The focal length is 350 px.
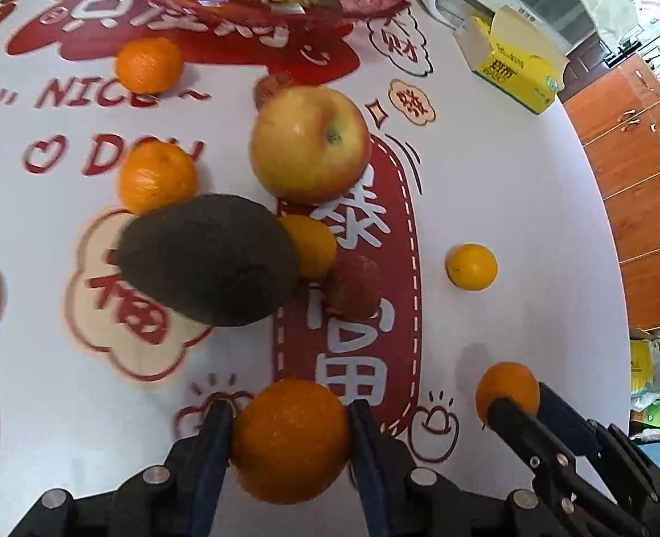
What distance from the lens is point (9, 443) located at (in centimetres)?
10.0

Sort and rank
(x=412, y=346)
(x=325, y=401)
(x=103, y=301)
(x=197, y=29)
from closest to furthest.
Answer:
(x=325, y=401) → (x=103, y=301) → (x=412, y=346) → (x=197, y=29)

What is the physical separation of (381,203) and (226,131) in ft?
0.358

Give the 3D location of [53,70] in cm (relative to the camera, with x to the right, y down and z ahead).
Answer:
(-19.3, -16.1, 16.8)

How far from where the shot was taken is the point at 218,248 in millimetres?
127

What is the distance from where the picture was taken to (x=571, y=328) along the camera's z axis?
0.970 ft

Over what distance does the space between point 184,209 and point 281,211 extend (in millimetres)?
72

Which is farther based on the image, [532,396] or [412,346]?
[412,346]

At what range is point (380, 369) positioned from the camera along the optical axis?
19.2 centimetres

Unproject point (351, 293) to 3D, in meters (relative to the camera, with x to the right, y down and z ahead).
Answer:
(0.010, 0.012, 0.170)

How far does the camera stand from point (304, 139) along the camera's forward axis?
0.157 metres

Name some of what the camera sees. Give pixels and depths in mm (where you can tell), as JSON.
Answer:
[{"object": "lychee", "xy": [354, 287], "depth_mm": 170}, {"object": "pink glass fruit bowl", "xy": [349, 4]}, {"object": "red-yellow apple", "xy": [311, 143], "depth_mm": 159}, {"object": "avocado", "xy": [209, 257], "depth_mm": 125}, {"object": "mandarin", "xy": [289, 440], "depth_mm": 89}]

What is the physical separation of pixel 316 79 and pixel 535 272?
0.248 m

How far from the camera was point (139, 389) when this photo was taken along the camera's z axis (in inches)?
5.49

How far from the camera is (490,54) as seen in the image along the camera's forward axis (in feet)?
1.108

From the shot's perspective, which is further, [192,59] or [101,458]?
[192,59]

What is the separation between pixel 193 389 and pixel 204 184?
4.38 inches

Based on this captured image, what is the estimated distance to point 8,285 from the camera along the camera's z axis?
0.408ft
